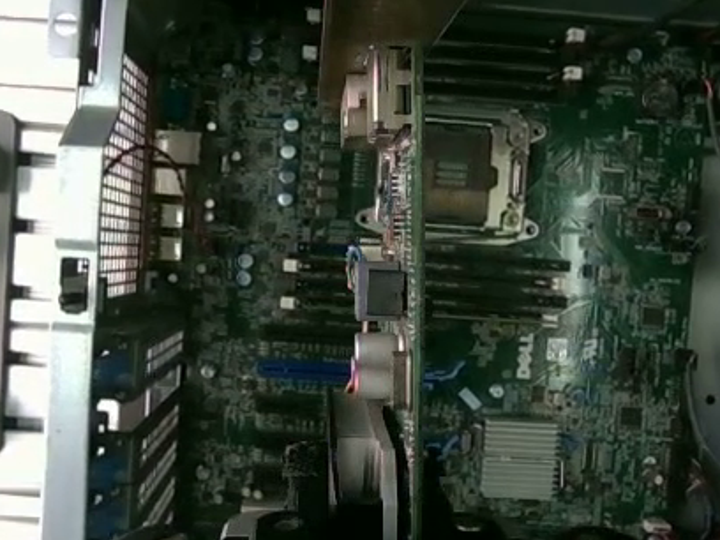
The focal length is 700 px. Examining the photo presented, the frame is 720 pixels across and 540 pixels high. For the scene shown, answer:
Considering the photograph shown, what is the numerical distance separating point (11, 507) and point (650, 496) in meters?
0.378

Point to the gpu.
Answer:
[389,283]

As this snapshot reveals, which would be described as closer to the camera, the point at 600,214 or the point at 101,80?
the point at 101,80

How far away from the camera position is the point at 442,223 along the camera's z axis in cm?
39.4

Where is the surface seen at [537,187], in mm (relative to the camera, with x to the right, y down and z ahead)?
(100, -46, 398)

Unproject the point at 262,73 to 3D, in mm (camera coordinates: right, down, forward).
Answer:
(-55, -111, 389)

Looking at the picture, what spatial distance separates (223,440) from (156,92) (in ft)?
0.645

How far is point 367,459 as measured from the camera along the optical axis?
12.8 cm

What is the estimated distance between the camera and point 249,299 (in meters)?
0.392

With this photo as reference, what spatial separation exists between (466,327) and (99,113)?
0.232m

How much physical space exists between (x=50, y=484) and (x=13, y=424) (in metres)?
0.192

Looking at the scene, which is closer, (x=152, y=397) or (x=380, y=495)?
(x=380, y=495)

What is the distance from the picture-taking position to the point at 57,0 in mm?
253

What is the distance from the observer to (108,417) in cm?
28.3

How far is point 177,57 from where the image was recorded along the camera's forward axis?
366 mm

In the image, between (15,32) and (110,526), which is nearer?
(110,526)

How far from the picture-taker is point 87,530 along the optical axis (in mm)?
246

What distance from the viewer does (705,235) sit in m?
0.407
